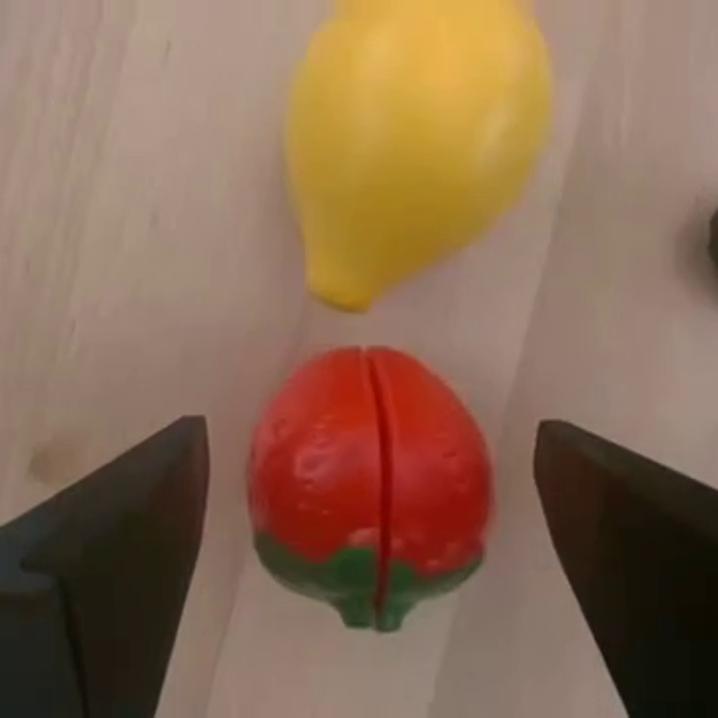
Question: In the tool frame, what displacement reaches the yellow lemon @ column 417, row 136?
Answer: 0.6 cm to the right / 5.3 cm up / 0.5 cm forward

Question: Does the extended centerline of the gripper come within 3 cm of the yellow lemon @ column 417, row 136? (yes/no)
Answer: no

